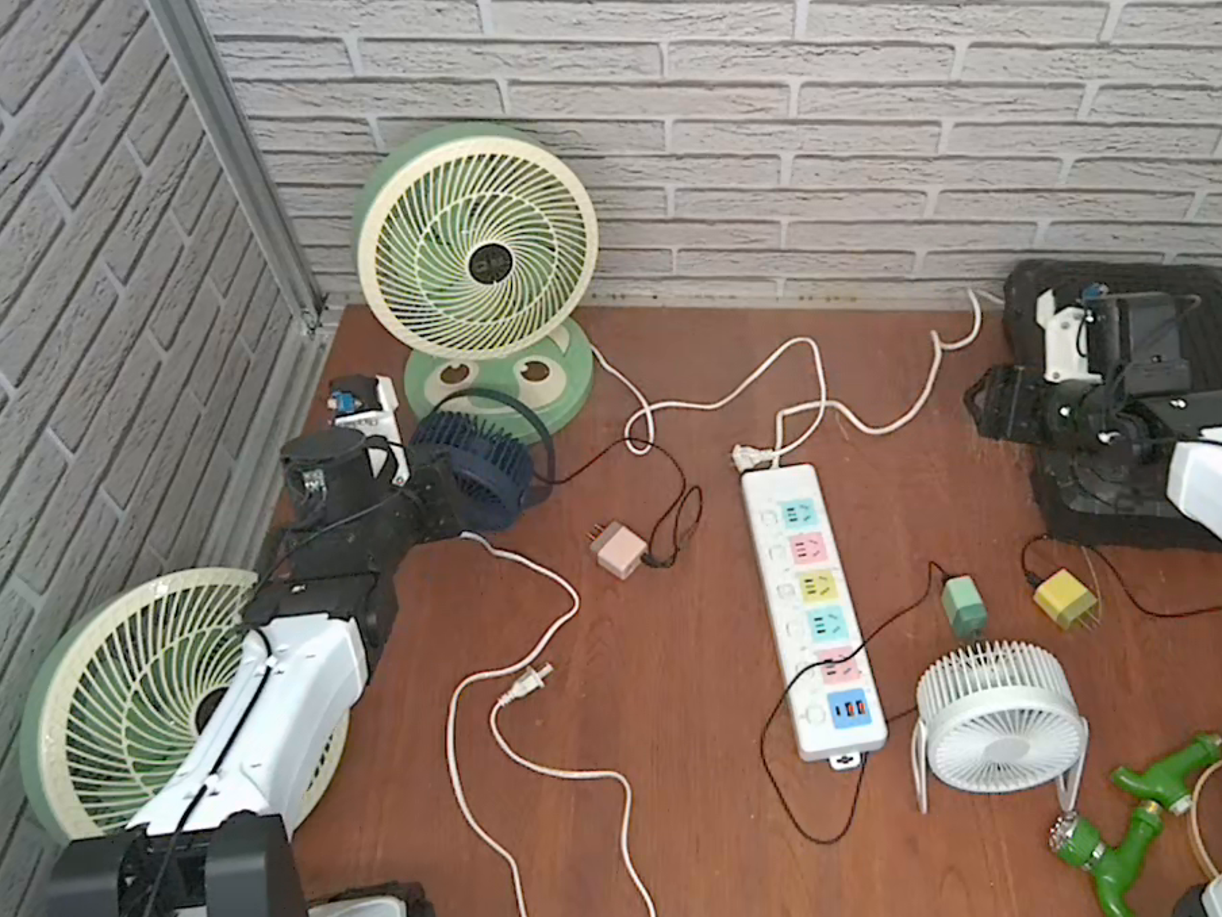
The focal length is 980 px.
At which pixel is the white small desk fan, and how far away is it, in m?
(995, 717), 0.772 m
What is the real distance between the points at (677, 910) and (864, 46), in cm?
82.2
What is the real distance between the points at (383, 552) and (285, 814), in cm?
24.7
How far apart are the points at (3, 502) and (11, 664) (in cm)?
12.9
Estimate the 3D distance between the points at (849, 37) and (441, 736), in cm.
77.4
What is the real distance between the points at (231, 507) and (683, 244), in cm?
59.7
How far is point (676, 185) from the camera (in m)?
1.13
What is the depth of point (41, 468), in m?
0.80
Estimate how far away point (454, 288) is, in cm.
94.9
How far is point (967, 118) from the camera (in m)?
1.06
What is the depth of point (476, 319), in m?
0.97
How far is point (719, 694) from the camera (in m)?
0.92
